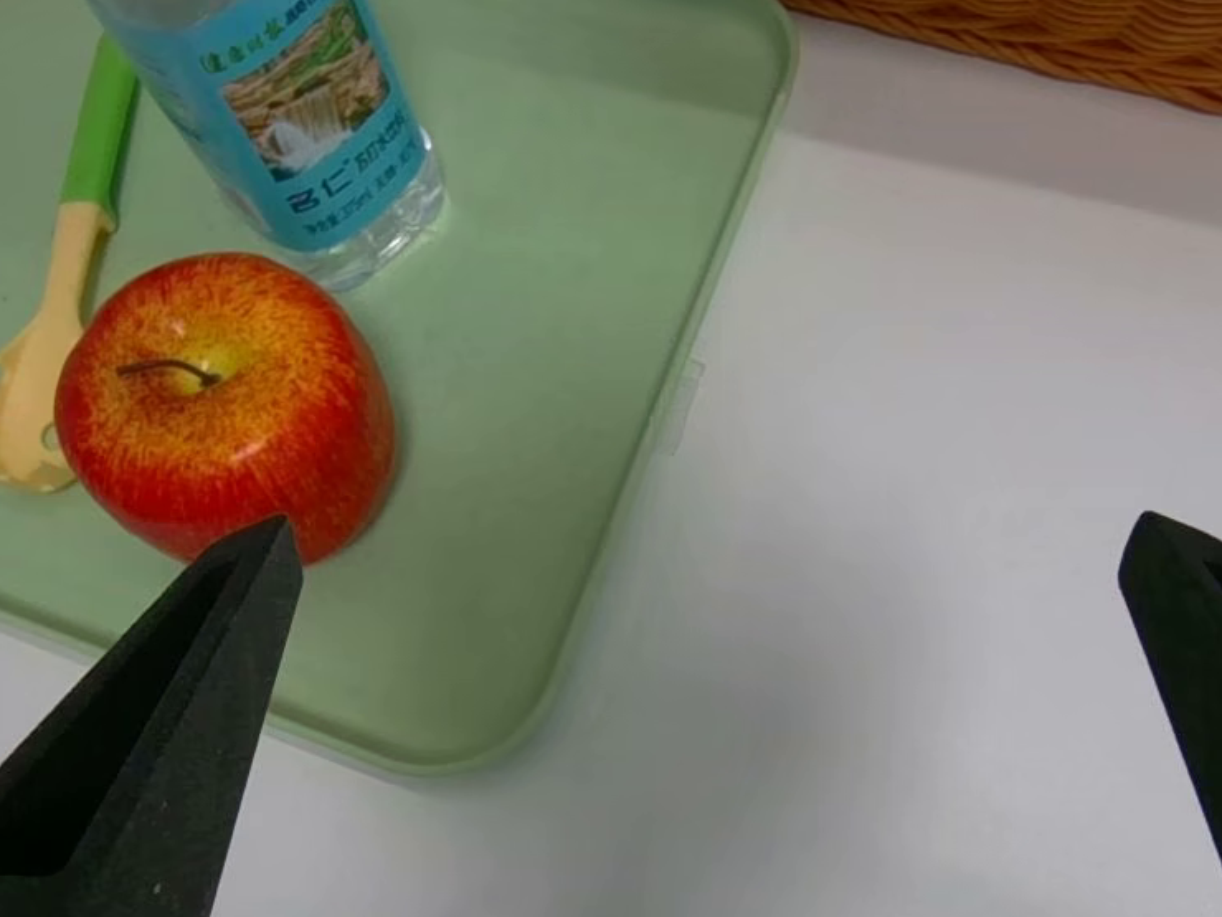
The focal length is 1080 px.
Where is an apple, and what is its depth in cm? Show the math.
Position in the image: (220, 392)
Endpoints: (57, 403), (392, 412)
Size in the image = sqrt((392 - 57)**2 + (412 - 403)**2) = 335 px
True size ~ 7.8 cm
Depth = focal length * true size / size in the image = 1080 * 7.8 / 335 = 25.1 cm
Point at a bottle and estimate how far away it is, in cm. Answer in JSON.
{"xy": [265, 70], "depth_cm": 25.1}
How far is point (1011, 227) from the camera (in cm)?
31.5
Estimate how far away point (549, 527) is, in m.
0.302
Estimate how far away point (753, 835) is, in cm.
27.2
